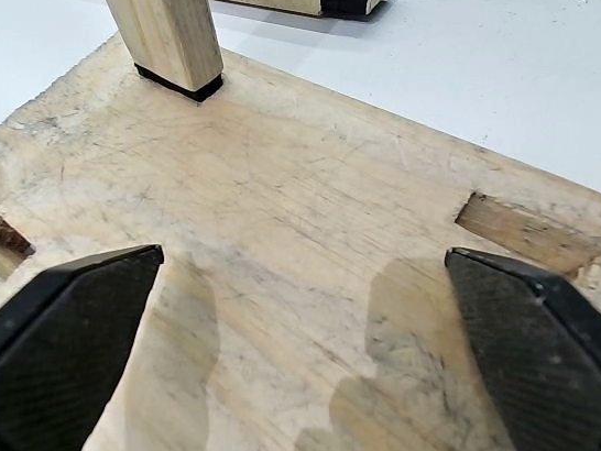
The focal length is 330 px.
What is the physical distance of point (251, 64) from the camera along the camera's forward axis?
0.162 m

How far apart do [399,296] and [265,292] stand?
3.8cm

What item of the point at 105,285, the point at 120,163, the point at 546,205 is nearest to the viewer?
the point at 105,285

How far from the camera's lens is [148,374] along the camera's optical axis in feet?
0.295

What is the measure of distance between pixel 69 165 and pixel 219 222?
0.069 meters

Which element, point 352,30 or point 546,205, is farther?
point 352,30

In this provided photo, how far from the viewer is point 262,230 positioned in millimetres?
111

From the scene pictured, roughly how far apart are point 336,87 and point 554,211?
0.342 feet

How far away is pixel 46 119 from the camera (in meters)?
0.153

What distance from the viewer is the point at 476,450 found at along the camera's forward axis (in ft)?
0.248

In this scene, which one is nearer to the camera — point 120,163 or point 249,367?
point 249,367

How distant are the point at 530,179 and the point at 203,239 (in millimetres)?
112

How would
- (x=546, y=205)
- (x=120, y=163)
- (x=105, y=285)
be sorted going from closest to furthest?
(x=105, y=285) → (x=546, y=205) → (x=120, y=163)

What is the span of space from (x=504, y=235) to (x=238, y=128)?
0.107 meters

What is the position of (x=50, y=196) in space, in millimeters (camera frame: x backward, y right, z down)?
(-125, -91, -10)

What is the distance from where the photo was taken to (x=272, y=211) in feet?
0.377

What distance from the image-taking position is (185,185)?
13.1 centimetres

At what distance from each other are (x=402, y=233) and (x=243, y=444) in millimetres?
73

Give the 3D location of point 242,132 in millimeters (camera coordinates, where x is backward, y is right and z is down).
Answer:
(-139, -23, -38)

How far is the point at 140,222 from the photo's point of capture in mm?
117

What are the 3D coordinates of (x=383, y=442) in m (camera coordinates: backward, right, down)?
(-0.077, 0.020, 0.052)

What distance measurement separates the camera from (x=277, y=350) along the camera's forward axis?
8.9 cm

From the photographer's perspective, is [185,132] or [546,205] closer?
[546,205]
